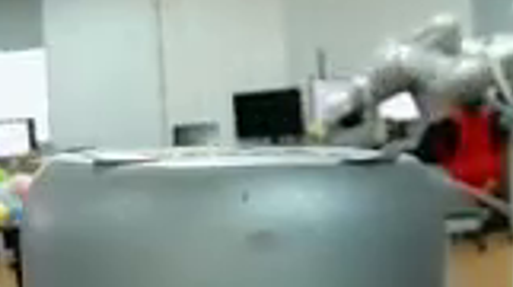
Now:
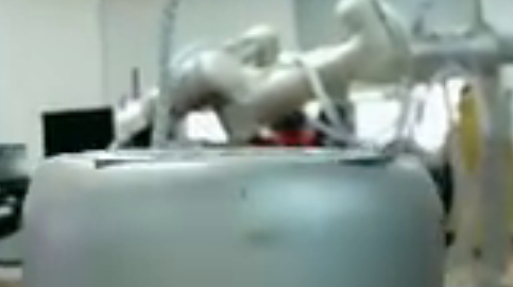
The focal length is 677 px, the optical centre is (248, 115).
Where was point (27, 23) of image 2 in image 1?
[214, 13]
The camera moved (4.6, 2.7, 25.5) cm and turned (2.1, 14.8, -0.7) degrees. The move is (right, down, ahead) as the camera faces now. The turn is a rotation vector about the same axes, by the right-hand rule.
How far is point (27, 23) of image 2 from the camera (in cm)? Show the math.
Match in image 1: (214, 13)
Lens distortion: too large to triangulate
Depth ~ 463.6 cm
